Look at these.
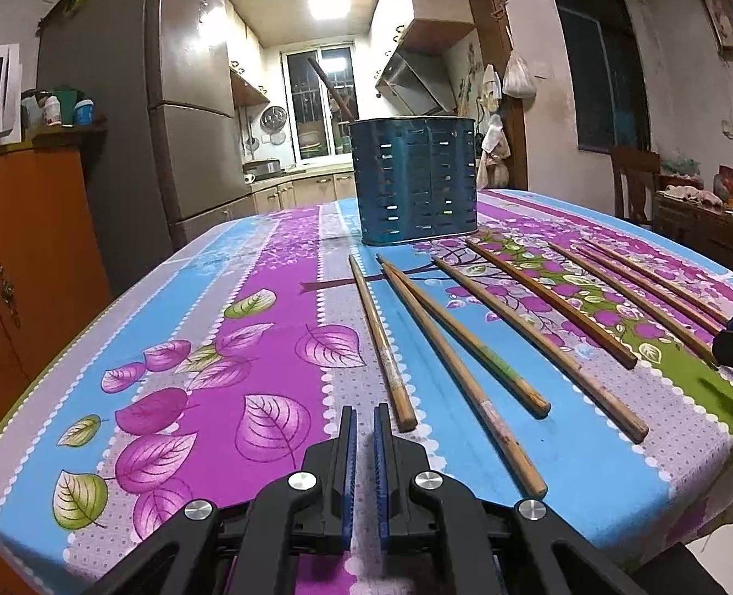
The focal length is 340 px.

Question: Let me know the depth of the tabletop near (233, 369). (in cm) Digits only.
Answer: 17.9

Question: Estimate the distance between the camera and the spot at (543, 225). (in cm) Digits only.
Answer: 42.3

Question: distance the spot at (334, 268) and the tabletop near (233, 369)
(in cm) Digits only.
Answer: 16.4

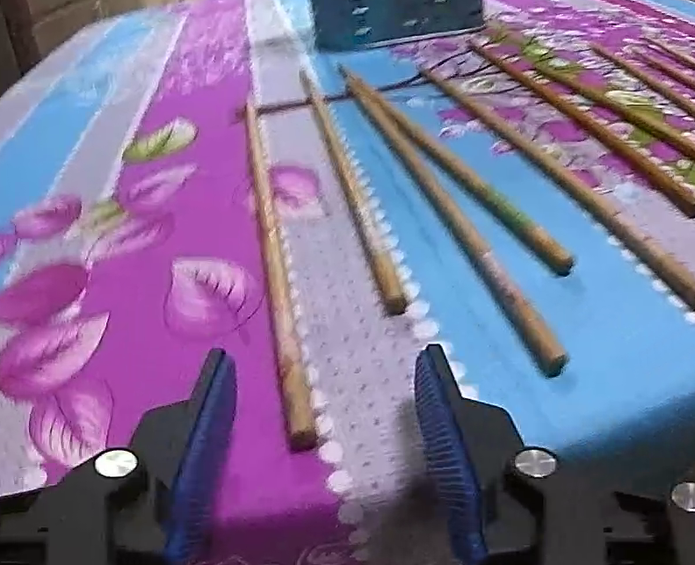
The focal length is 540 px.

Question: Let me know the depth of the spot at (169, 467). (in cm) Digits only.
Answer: 8.2

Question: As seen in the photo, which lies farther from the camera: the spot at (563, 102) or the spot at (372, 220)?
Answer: spot at (563, 102)

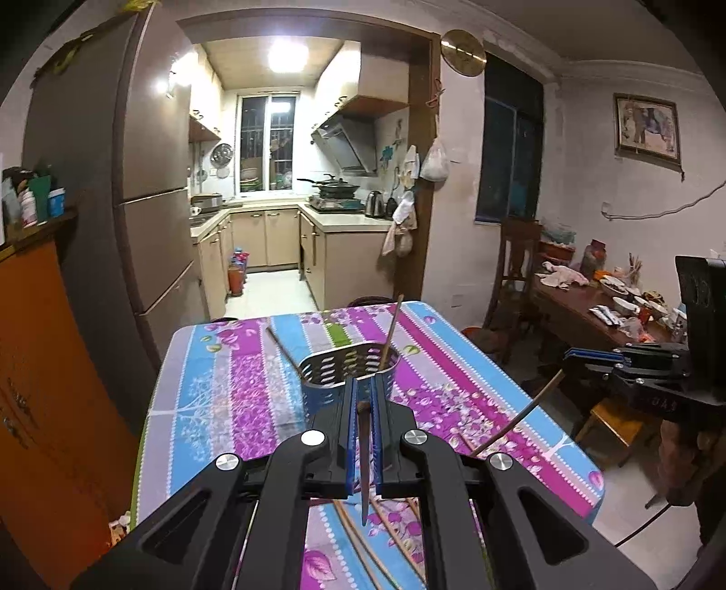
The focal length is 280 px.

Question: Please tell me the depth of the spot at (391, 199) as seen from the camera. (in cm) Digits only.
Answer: 194.4

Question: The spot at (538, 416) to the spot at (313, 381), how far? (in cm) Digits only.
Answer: 45.9

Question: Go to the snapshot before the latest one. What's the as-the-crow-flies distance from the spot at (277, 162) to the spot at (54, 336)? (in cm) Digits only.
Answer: 13.1

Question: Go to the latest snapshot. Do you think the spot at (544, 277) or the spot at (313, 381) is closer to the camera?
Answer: spot at (313, 381)

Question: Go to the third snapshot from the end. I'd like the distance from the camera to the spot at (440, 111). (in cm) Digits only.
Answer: 220.1

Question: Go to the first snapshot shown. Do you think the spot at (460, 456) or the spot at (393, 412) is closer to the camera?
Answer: spot at (460, 456)

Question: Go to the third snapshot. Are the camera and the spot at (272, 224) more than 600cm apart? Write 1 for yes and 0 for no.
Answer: 0

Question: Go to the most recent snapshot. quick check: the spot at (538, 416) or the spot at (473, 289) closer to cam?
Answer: spot at (538, 416)

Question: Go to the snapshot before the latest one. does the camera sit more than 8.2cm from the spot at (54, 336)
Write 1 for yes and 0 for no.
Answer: 1

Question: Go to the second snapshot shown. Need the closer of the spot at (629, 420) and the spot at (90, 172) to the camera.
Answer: spot at (629, 420)

